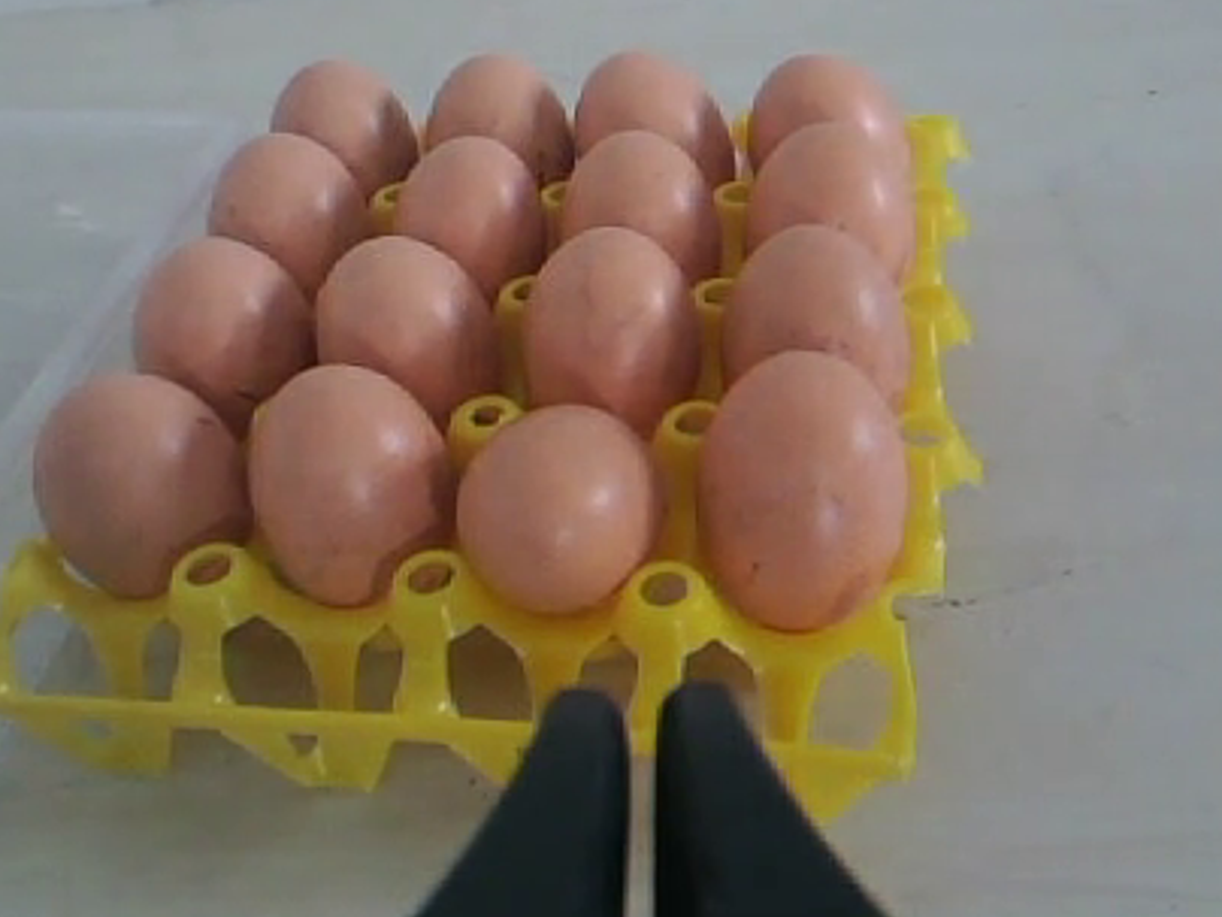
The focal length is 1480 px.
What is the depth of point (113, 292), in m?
0.365
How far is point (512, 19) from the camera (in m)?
0.620
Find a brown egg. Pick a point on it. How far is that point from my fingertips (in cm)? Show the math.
Where the fingertips would meet: pixel (646, 830), depth ≈ 12.0 cm
Brown egg: pixel (134, 467), depth ≈ 31.5 cm
Ahead = object depth - fingertip depth = 31.5 - 12.0 = 19.5 cm
Right of the fingertips ≈ -10.9 cm
Down from the fingertips ≈ -2.5 cm
Total distance = √(ahead² + right² + down²) = √(19.5² + (-10.9)² + (-2.5)²) = 22.5 cm
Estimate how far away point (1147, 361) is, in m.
0.412
